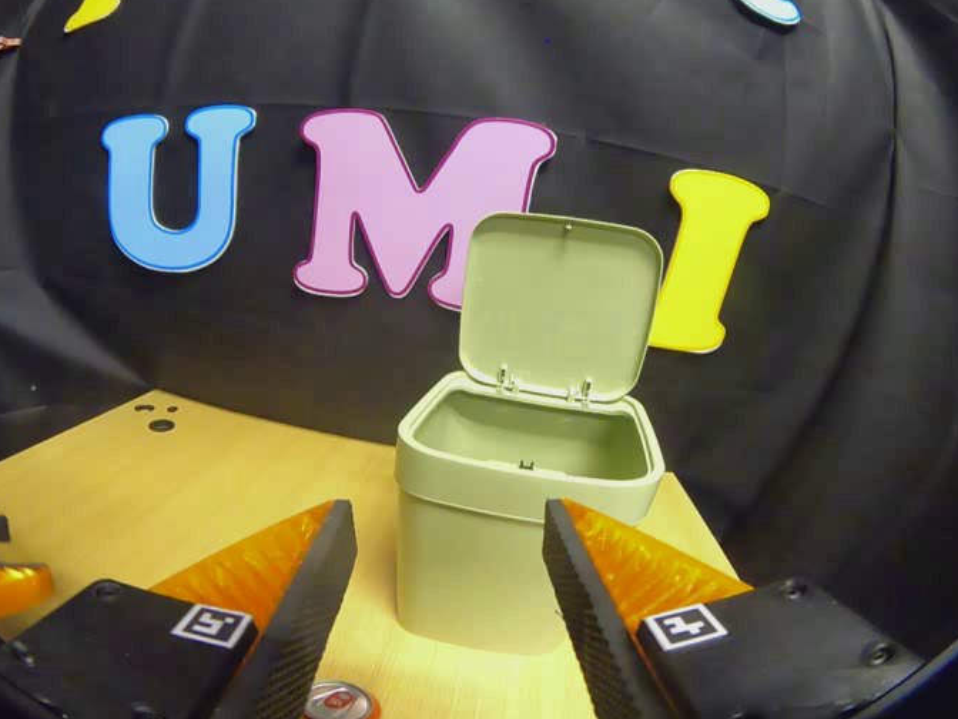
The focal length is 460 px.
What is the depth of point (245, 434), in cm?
76.3
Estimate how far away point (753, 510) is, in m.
0.674
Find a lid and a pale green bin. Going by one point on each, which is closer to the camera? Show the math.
Lid: at (560, 273), depth ~ 44.5 cm
Pale green bin: at (523, 432), depth ~ 50.2 cm
Comparison: 44.5 < 50.2
Answer: lid
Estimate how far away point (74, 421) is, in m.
0.733
